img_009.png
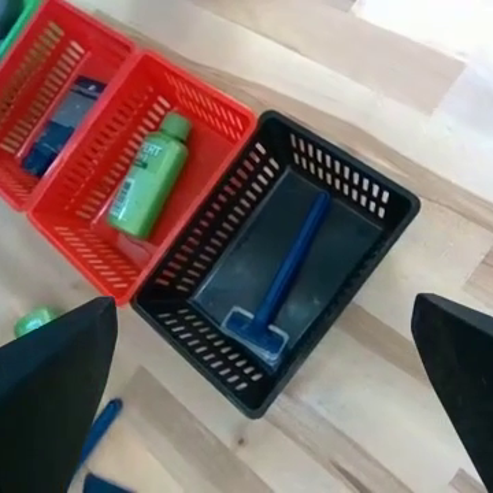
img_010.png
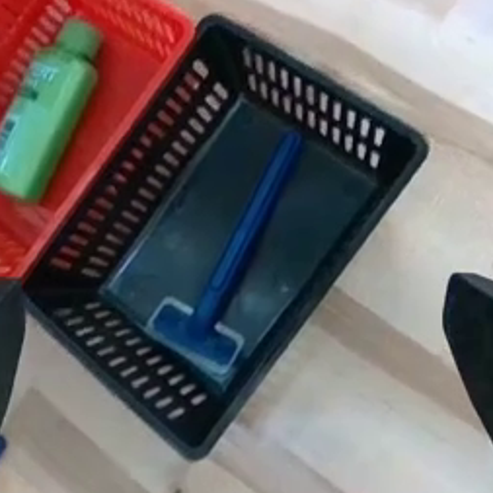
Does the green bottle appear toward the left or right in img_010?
Left.
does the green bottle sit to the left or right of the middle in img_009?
Left.
